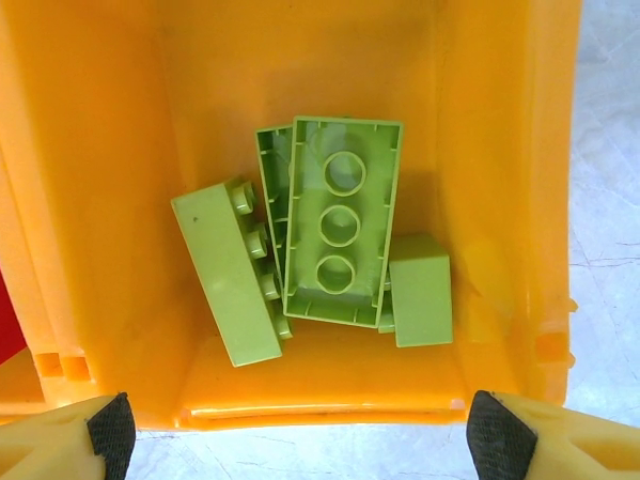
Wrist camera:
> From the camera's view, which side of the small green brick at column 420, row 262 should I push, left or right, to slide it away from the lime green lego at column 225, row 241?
left
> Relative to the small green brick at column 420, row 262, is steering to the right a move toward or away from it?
toward
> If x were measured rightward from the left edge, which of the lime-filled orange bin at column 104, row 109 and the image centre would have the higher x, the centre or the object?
the centre
